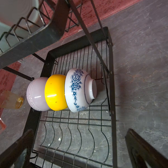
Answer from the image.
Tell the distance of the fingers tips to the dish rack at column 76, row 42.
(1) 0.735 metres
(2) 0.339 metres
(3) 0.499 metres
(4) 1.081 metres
(2) 0.339 metres
